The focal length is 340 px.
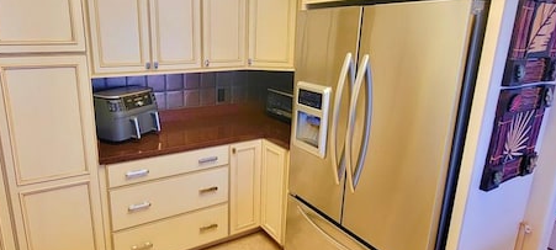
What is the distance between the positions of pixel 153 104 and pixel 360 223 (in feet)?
4.43

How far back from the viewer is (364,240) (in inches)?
63.6

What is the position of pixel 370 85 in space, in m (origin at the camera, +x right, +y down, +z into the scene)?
(0.37, -0.16, 1.43)

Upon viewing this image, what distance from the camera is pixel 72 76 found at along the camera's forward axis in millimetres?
1494

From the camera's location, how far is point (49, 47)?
4.61 ft

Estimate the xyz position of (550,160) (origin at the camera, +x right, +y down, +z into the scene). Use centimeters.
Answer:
(115, 15, 161)

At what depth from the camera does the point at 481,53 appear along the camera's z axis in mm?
1196

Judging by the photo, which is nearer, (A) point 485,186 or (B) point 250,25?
(A) point 485,186

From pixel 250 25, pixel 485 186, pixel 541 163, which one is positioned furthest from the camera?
pixel 250 25

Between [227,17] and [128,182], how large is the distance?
1169 millimetres

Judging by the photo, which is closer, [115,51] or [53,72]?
[53,72]

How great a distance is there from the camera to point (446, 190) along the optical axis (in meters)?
1.37

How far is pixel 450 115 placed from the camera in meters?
1.24

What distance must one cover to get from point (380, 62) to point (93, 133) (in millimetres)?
1390

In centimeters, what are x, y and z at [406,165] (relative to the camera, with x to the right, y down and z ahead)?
(48, 15, 139)

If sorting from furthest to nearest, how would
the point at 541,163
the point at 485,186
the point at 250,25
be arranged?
the point at 250,25
the point at 541,163
the point at 485,186

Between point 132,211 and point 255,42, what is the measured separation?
1.30 m

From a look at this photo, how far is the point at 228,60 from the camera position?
2.21 metres

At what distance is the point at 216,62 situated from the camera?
2.17 meters

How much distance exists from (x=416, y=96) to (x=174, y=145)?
130 centimetres

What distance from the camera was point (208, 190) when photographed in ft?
7.00

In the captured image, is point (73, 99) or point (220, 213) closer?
point (73, 99)

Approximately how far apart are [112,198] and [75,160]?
0.31 m
